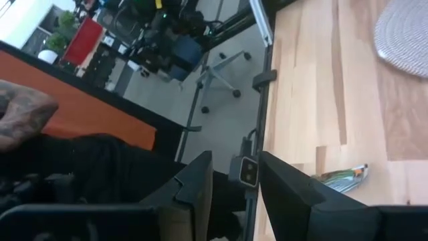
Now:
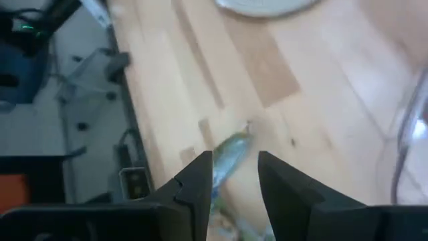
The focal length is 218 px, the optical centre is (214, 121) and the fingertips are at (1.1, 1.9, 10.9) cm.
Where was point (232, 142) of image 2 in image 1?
[342, 175]
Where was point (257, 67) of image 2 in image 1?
[395, 121]
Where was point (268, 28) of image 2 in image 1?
[424, 88]
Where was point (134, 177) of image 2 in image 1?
[249, 166]
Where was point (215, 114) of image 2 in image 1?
[335, 147]
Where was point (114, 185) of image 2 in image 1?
[234, 164]
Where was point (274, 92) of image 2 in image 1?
[405, 151]
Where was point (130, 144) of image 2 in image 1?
[253, 140]
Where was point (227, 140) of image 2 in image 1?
[337, 171]
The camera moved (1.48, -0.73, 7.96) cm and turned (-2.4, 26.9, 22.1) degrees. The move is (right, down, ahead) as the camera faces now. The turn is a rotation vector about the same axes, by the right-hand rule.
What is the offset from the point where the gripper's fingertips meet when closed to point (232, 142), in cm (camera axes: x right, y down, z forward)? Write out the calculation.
Match in image 1: (342, 175)
Lens distortion: small
With the camera's turn undone = (342, 175) rotated by (2.4, -26.9, -22.1) degrees = (236, 132)
Shift in y = 132 - 142 = -10 px
Pixels from centre = 132 - 121 = 11 px
Depth = (focal length * move down - pixels from centre * move ahead) / shift = (218 * (-0.73) - 11 * 7.96) / (-10) = (-159.14 - 87.56) / (-10) = -246.7 / (-10) = 24.7 cm
Right of the camera = (x - centre x) * depth / focal length = (232 - 214) * 24.7 / 218 = 2.0 cm
Down from the camera = (y - centre y) * depth / focal length = (142 - 121) * 24.7 / 218 = 2.4 cm
From the fingertips = (right, down, depth) - fingertips = (2.0, 2.4, 24.7) - (1.1, 1.9, 10.9) = (0.9, 0.5, 13.8) cm
If I closed now, would that point be between the fingertips? no
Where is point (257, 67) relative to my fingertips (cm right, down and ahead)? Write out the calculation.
Match in image 1: (395, 121)
Lens distortion: small
With the camera's turn undone = (395, 121) rotated by (2.4, -26.9, -22.1) degrees = (255, 76)
Shift in y = 76 - 67 = 9 px, too small to triangulate
Depth by eye ~ 27.0 cm
Right of the camera = (x - centre x) * depth / focal length = (257 - 214) * 27.0 / 218 = 5.3 cm
Down from the camera = (y - centre y) * depth / focal length = (67 - 121) * 27.0 / 218 = -6.7 cm
From the fingertips = (right, down, depth) - fingertips = (5.3, -6.7, 27.0) - (1.1, 1.9, 10.9) = (4.2, -8.6, 16.1) cm
If I closed now, would that point be between the fingertips? no
